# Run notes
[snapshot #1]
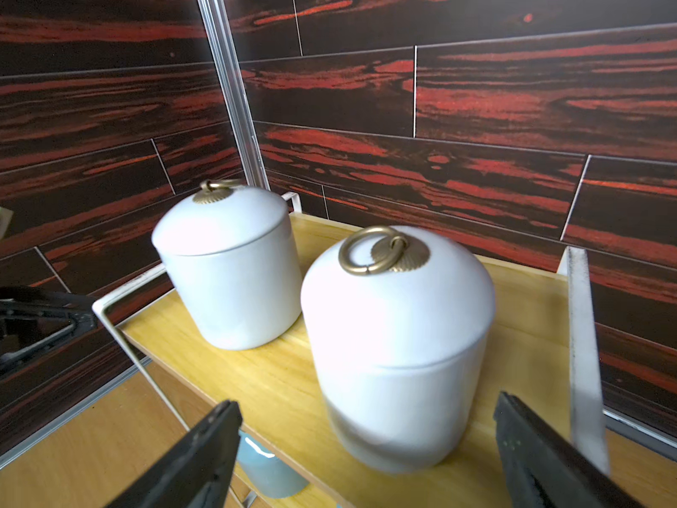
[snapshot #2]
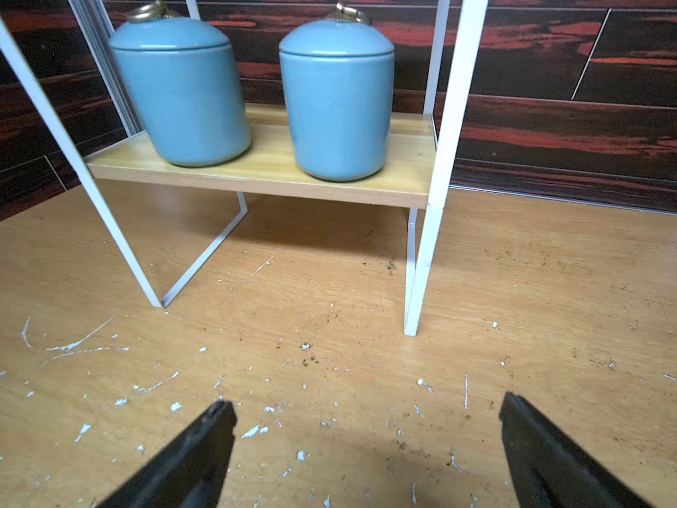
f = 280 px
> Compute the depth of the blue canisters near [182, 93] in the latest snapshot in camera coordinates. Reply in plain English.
That's 20.4 cm.
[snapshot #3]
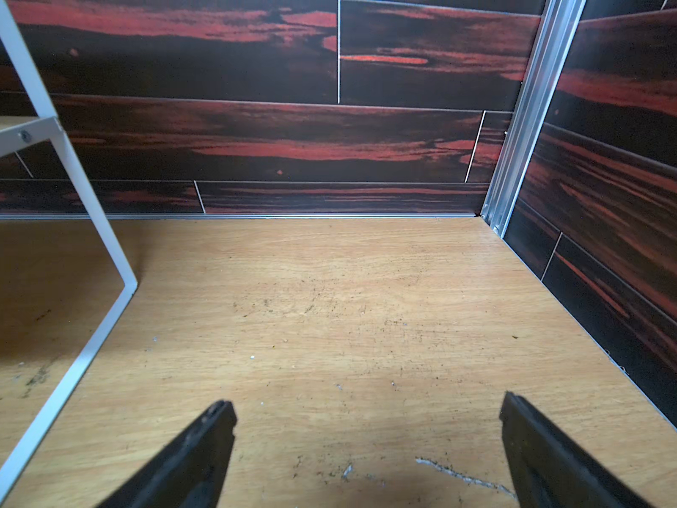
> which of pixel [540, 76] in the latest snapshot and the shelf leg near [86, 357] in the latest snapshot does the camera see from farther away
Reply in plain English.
I think pixel [540, 76] in the latest snapshot.
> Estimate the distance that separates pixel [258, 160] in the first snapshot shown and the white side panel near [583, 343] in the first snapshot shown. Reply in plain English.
roughly 71.7 cm
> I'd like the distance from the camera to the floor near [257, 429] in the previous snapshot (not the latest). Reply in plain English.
Depth: 24.3 cm.
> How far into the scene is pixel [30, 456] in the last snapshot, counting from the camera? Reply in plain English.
Roughly 19.8 cm from the viewpoint.
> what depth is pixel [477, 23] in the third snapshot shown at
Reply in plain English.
I'd estimate 35.5 cm.
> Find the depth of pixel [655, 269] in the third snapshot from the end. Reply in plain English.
I'd estimate 31.2 cm.
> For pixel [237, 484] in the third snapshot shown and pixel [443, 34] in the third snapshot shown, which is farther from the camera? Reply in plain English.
Pixel [443, 34] in the third snapshot shown is farther.
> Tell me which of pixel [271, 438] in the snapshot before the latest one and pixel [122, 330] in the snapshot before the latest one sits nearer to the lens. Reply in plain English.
Pixel [271, 438] in the snapshot before the latest one is in front.
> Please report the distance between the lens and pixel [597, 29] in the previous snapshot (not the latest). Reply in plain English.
Close to 37.7 cm.
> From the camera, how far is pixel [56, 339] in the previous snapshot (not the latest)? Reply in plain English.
Depth: 32.4 cm.
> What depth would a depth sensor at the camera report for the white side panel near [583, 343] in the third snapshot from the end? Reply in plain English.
Estimated at 13.6 cm.
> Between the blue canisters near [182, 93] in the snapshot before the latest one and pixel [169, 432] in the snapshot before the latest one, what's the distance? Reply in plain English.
Best guess: 24.6 cm.
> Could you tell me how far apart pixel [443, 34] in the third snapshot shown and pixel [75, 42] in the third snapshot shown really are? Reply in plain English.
Somewhere around 45.3 cm.
